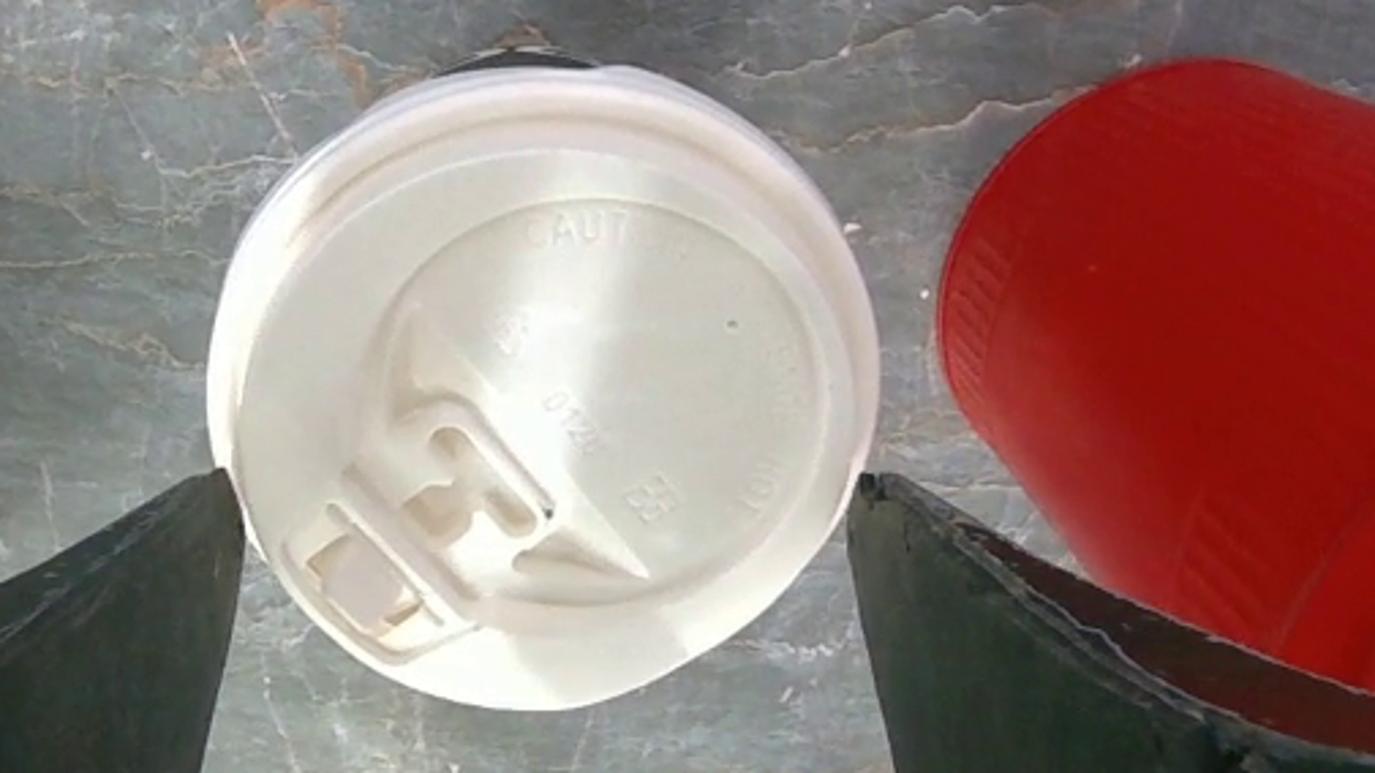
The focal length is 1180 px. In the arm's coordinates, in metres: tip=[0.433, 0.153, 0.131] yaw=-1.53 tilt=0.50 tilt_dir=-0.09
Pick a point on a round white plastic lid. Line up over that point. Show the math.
Round white plastic lid: pixel (548, 355)
Spot straight below the gripper: (542, 498)
Gap right in the picture ≈ 0.001 m
Gap up in the picture ≈ 0.021 m
Picture right, in the arm's axes = (cos(yaw), sin(yaw)) = (cos(-1.53), sin(-1.53)) = (0.041, -0.999)
Picture up, in the arm's axes = (-sin(yaw), cos(yaw)) = (0.999, 0.041)
Move = gap right · picture right + gap up · picture up = 0.001 · (0.041, -0.999) + 0.021 · (0.999, 0.041) = (0.021, 0.000) m
Target = tip + move = (0.433, 0.153) + (0.021, 0.000) = (0.454, 0.153) m
Distance to move = √(0.021² + 0.000²) = 0.021 m
Lined up before moving (within 0.02 m)? 0.021 ≥ 0.02, so no
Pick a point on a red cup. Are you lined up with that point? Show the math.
Red cup: pixel (1327, 336)
Spot straight below the gripper: (542, 498)
Gap right in the picture ≈ 0.112 m
Gap up in the picture ≈ 0.013 m
Picture right, in the arm's axes = (cos(yaw), sin(yaw)) = (cos(-1.53), sin(-1.53)) = (0.041, -0.999)
Picture up, in the arm's axes = (-sin(yaw), cos(yaw)) = (0.999, 0.041)
Move = gap right · picture right + gap up · picture up = 0.112 · (0.041, -0.999) + 0.013 · (0.999, 0.041) = (0.018, -0.111) m
Target = tip + move = (0.433, 0.153) + (0.018, -0.111) = (0.451, 0.042) m
Distance to move = √(0.018² + (-0.111)²) = 0.112 m
Lined up (within 0.02 m)? 0.112 ≥ 0.02, so no
